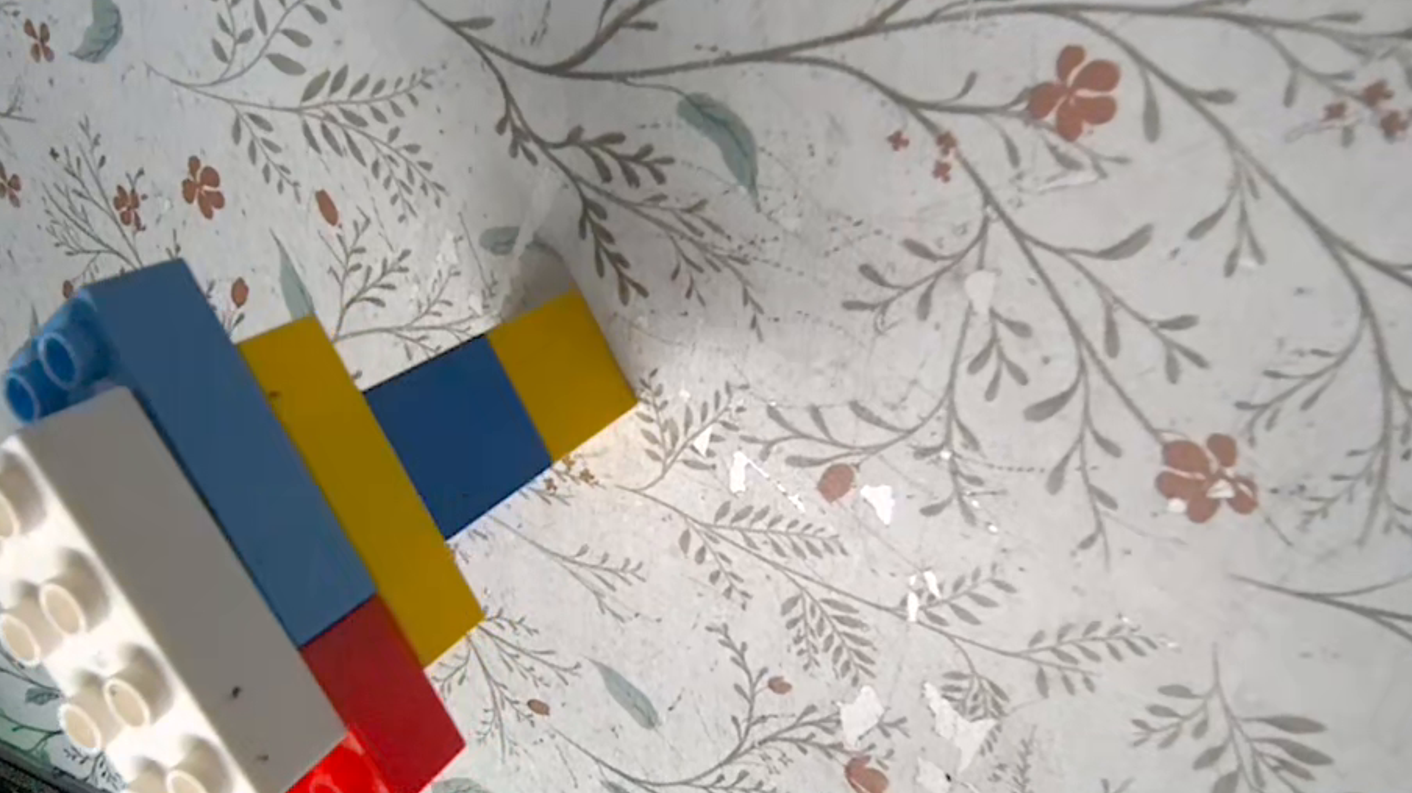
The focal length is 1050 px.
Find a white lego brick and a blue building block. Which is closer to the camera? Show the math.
White lego brick: pixel (75, 519), depth ≈ 15.4 cm
Blue building block: pixel (450, 409), depth ≈ 21.9 cm
Depths: 15.4 < 21.9
Answer: white lego brick
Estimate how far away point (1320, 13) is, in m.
0.177
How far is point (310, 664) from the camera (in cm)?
17.7
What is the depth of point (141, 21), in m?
0.295
